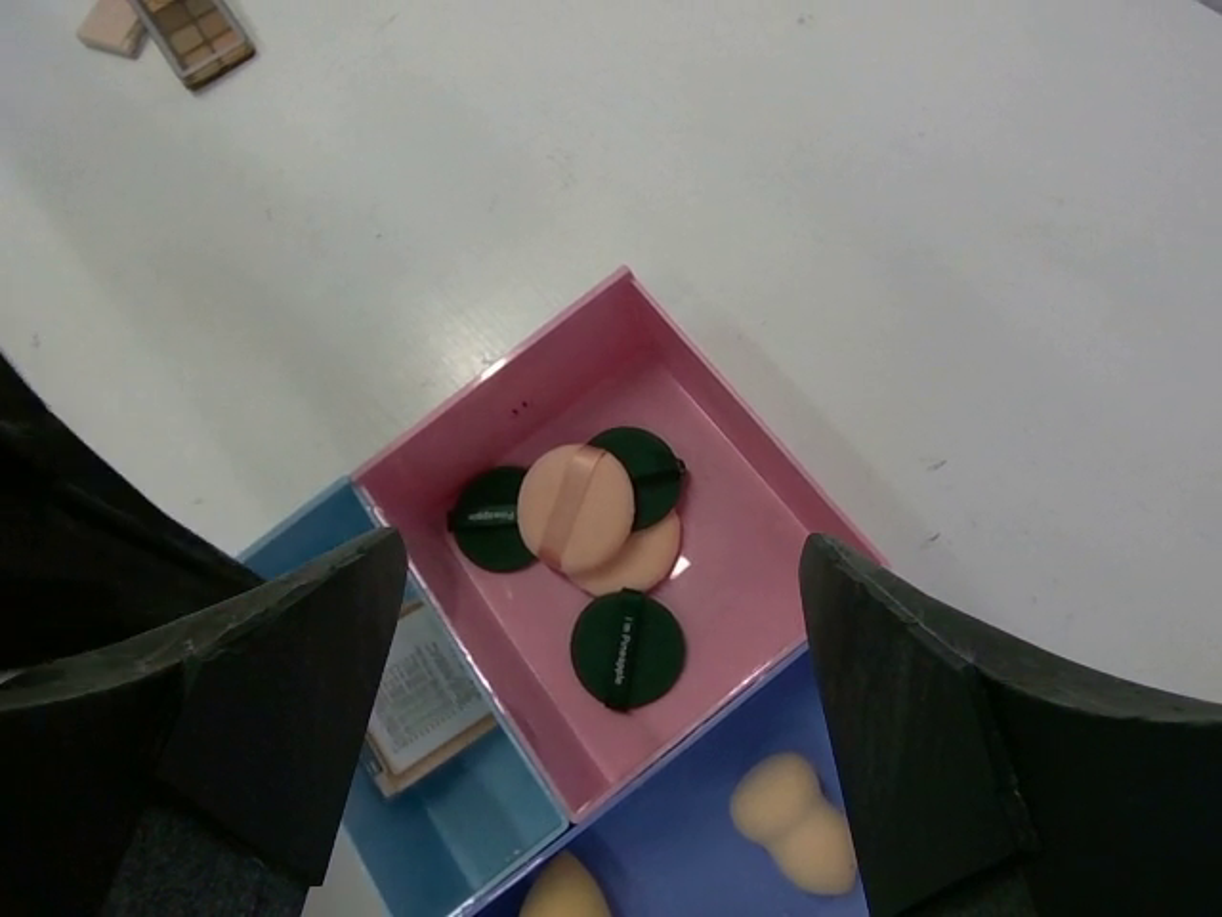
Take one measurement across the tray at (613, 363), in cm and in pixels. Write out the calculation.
Physical size ≈ 17.9 cm
Edge pixels: (479, 377), (731, 696)
Apparent size = √((731 − 479)² + (696 − 377)²) = 407 px
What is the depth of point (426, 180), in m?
0.444
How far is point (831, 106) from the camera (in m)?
0.421
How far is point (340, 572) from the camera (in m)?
0.119
